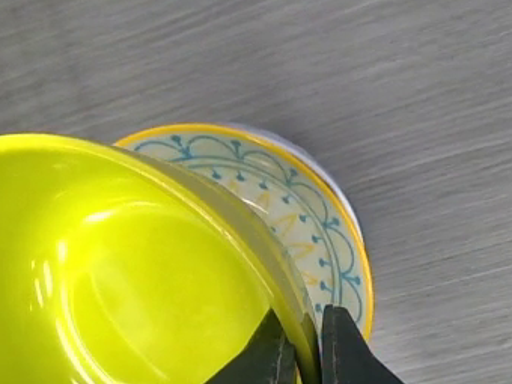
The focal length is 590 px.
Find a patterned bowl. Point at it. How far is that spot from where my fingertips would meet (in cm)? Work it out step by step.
Where the fingertips would meet: at (311, 319), depth: about 14.9 cm
Patterned bowl: at (255, 164), depth: about 20.8 cm
Forward = object depth - fingertip depth = 20.8 - 14.9 = 5.9 cm
Right of the fingertips: about -2.1 cm
Down from the fingertips: about -4.7 cm
Total distance = sqrt(forward^2 + right^2 + down^2) = sqrt(5.9^2 + (-2.1)^2 + (-4.7)^2) = 7.8 cm
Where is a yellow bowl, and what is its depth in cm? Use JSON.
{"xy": [41, 267], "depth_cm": 16.2}
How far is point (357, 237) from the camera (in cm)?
20.0
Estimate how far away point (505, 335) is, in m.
0.306
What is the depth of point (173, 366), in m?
0.171
